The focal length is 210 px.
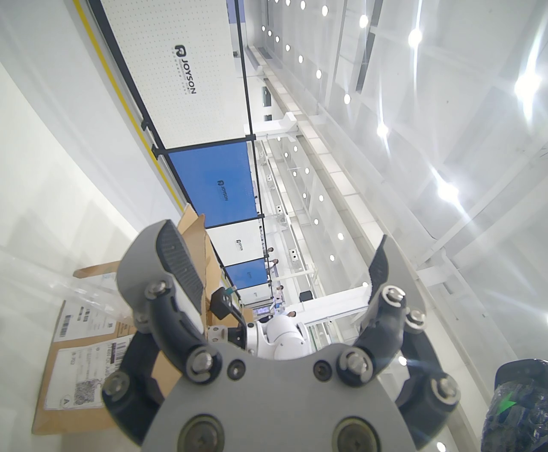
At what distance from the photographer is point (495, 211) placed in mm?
3243

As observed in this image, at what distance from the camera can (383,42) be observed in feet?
14.497

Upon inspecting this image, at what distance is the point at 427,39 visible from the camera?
3534mm

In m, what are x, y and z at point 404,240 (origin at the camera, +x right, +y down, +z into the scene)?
(3.087, 0.365, 5.008)

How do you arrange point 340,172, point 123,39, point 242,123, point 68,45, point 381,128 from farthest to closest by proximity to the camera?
1. point 340,172
2. point 381,128
3. point 242,123
4. point 123,39
5. point 68,45

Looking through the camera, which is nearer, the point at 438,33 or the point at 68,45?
the point at 68,45

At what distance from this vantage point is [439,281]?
418.4 cm

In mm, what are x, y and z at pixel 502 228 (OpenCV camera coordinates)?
(3720, 48, 3147)

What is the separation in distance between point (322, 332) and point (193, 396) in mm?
7531

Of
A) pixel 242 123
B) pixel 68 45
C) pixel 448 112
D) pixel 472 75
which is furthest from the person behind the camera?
pixel 448 112

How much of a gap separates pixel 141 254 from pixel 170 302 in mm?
28

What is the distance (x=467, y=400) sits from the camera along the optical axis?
3.458 meters

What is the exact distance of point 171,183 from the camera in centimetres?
267.9

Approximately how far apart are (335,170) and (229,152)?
4829 mm

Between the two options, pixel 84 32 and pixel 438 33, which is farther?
pixel 438 33

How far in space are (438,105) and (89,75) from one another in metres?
5.220

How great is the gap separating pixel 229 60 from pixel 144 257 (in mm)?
2375

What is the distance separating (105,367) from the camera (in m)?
0.247

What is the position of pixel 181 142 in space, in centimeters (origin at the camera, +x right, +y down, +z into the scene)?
(-114.0, -97.2, 232.8)

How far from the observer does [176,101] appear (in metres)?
2.011

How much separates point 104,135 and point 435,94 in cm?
525.7

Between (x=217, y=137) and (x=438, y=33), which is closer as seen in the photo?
(x=217, y=137)

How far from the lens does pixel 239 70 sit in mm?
2002
